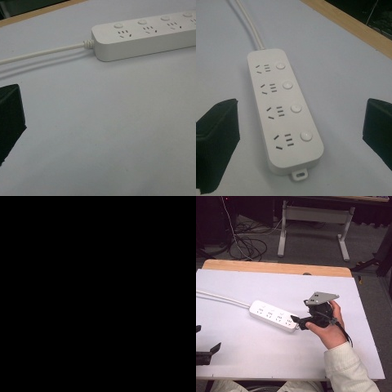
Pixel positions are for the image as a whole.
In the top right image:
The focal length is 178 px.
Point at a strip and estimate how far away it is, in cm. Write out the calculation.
Location: (284, 108)
Edges: (260, 119), (308, 109)
Size in pixels = √((308 - 260)² + (119 - 109)²) = 49 px
Real size ≈ 6.6 cm
Distance from the camera = focal length × real size / size in pixels = 178 × 6.6 / 49 = 24.0 cm
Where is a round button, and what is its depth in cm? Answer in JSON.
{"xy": [305, 135], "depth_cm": 21.7}
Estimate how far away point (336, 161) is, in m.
0.24
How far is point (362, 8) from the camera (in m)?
1.73
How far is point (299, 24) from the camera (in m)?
0.42
